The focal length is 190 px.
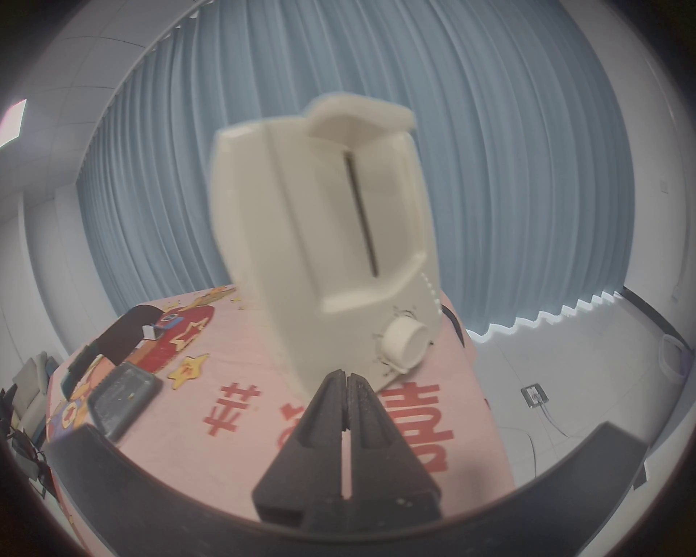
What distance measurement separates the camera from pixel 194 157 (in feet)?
2.55

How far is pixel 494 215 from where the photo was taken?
714 millimetres

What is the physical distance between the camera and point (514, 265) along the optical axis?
80.9 centimetres

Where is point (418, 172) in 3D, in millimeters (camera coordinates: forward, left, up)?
(100, -42, 64)

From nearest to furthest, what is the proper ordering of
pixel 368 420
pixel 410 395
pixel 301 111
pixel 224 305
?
pixel 368 420 → pixel 410 395 → pixel 224 305 → pixel 301 111

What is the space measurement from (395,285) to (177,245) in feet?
4.93

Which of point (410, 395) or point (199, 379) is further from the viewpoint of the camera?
point (199, 379)

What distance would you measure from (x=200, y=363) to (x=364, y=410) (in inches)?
8.51

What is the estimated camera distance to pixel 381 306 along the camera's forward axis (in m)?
0.09

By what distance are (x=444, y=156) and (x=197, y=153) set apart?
51.32 inches

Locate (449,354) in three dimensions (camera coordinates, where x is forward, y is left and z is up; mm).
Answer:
(129, -78, -59)

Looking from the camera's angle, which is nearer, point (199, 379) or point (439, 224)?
point (199, 379)

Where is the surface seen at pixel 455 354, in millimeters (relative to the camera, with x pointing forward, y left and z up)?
(128, -83, -58)

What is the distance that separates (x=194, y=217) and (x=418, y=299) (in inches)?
49.77

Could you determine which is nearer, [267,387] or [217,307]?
[267,387]

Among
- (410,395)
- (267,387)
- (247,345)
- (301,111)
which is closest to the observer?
(410,395)

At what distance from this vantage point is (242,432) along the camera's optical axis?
0.10 metres

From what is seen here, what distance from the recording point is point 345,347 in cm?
8.7

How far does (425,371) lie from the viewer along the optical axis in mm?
121

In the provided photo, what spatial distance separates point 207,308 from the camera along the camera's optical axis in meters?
0.34

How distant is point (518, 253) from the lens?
778mm

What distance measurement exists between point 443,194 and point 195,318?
0.95m

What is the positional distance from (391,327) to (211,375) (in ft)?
0.62
